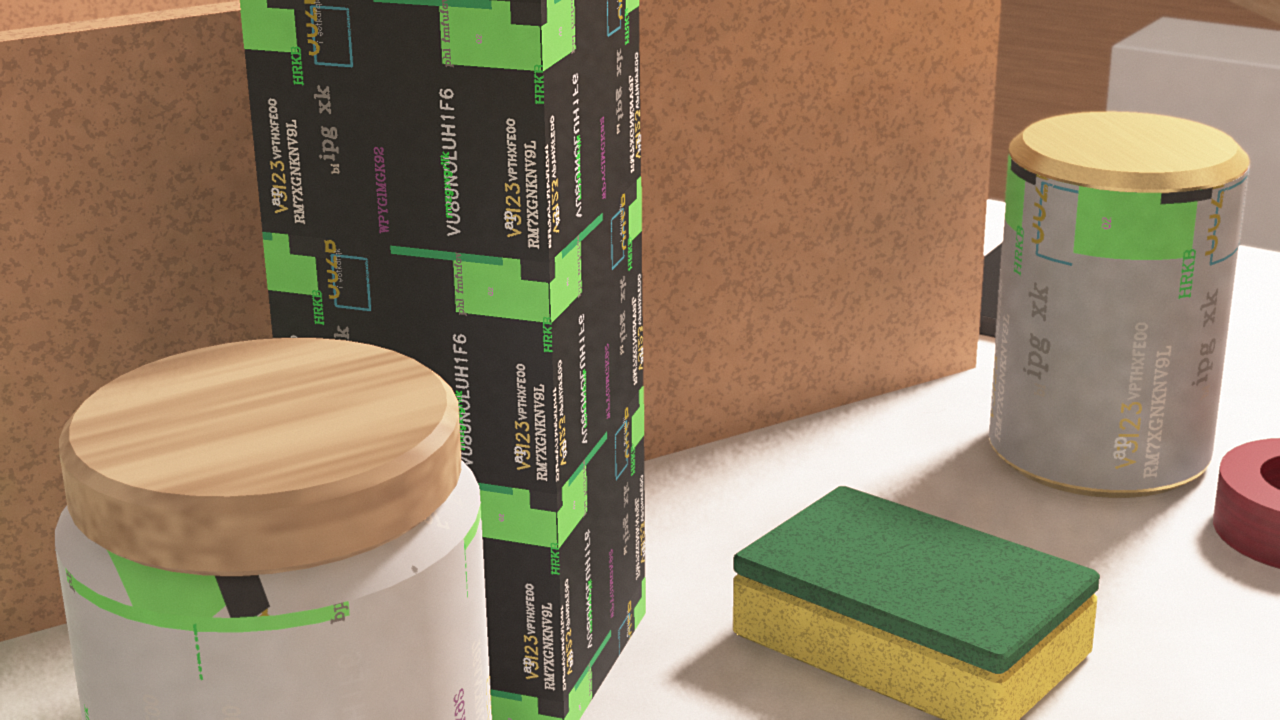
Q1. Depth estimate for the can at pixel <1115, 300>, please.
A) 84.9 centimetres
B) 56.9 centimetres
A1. B

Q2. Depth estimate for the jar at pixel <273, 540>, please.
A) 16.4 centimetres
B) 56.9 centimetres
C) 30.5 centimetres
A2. C

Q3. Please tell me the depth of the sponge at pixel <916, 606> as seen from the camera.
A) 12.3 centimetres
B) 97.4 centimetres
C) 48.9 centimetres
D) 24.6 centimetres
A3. C

